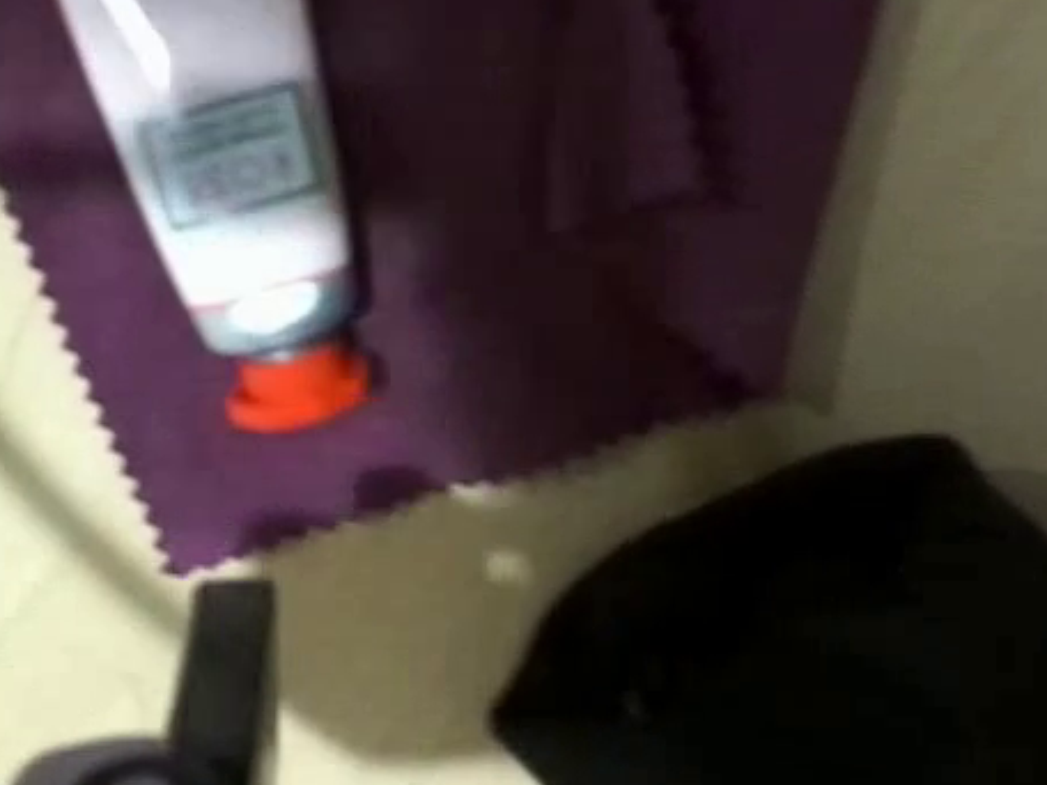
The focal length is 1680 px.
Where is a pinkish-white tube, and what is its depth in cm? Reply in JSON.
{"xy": [180, 30], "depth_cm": 19.1}
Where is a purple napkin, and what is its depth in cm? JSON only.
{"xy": [487, 53], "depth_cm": 19.5}
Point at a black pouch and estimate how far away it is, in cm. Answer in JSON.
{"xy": [830, 698], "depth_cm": 20.5}
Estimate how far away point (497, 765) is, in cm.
24.1
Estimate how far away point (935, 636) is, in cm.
20.2
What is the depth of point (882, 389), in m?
0.221
